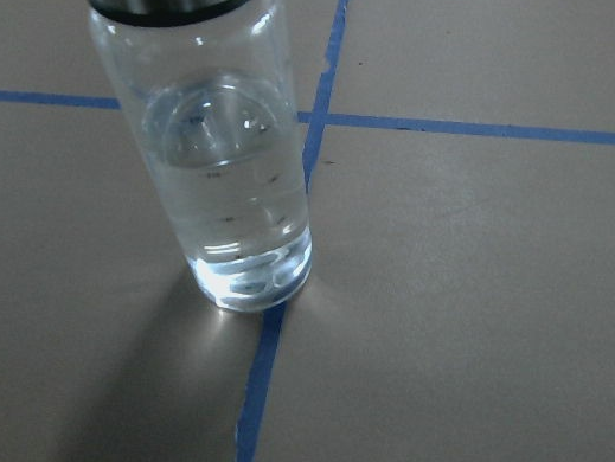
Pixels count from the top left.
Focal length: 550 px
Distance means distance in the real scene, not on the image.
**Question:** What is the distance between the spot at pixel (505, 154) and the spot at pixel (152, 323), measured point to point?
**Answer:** Around 8.4 in.

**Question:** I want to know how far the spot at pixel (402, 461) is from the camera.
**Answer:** Estimated at 8.6 in.

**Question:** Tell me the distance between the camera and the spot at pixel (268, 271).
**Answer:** Somewhere near 9.6 in.

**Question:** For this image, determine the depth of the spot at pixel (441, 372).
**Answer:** It's about 9.4 in away.

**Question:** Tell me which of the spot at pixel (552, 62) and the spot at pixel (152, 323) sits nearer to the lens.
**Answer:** The spot at pixel (152, 323) is closer to the camera.

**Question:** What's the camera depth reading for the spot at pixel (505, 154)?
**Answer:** I'd say 12.4 in.

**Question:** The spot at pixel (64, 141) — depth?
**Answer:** I'd estimate 13.4 in.

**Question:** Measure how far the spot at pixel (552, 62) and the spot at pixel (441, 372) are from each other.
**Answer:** Around 9.5 in.

